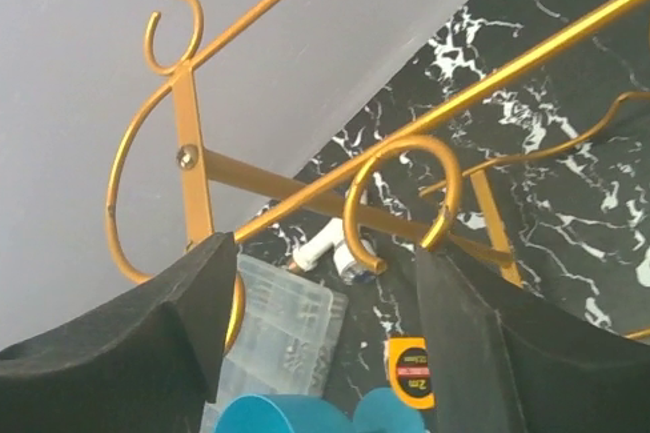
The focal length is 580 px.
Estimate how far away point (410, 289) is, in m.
0.51
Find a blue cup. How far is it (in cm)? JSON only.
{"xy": [309, 432], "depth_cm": 37.3}
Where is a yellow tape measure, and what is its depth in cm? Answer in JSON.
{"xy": [408, 360], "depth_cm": 47.7}
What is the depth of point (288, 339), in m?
0.54
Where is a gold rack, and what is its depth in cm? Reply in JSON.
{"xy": [208, 165], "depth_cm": 20.3}
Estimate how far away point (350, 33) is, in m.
0.53
